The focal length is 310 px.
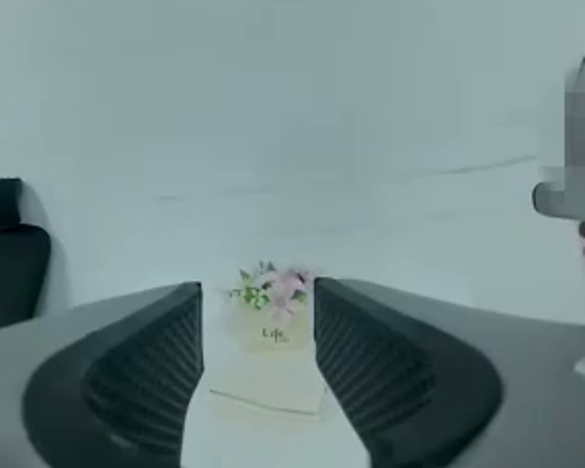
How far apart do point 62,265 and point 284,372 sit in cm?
65.0

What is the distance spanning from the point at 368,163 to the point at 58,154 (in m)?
0.861

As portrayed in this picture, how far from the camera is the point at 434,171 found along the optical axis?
71.5cm

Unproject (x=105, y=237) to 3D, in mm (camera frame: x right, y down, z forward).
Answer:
(-487, 31, 748)

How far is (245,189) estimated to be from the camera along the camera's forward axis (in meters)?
0.727

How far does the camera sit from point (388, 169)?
2.350ft

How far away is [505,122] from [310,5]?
603 millimetres

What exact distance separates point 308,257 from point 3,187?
88.3cm

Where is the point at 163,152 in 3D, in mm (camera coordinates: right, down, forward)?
(-328, -195, 723)

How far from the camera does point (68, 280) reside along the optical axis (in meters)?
0.763

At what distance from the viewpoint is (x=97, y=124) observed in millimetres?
719

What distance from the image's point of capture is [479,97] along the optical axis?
693 millimetres

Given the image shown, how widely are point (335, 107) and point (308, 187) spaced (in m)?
0.206

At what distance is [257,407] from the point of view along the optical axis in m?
0.705

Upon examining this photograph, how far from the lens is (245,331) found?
2.161 ft

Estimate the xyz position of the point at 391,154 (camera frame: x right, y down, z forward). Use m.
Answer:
(0.237, -0.178, 0.713)

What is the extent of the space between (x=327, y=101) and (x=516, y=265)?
62.8 centimetres

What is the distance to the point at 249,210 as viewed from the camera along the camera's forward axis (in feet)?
2.398
